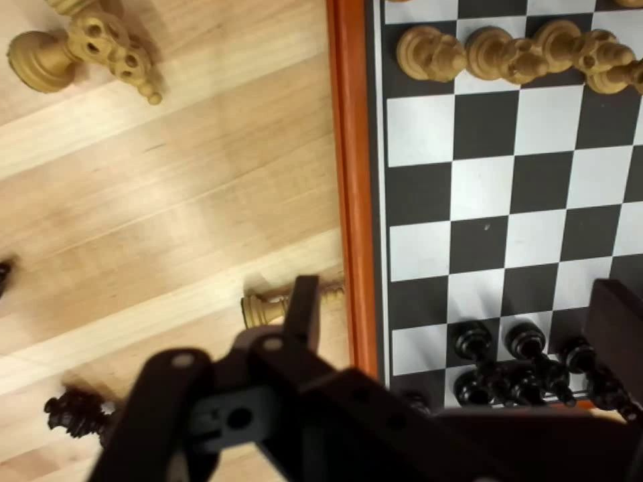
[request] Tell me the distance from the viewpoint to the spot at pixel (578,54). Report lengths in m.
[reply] Estimated at 0.228m.
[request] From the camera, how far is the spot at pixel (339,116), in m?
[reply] That's 0.282m.
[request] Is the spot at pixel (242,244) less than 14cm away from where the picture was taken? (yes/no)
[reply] No
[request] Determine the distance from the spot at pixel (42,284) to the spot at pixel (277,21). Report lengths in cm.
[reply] Somewhere around 22.2cm.
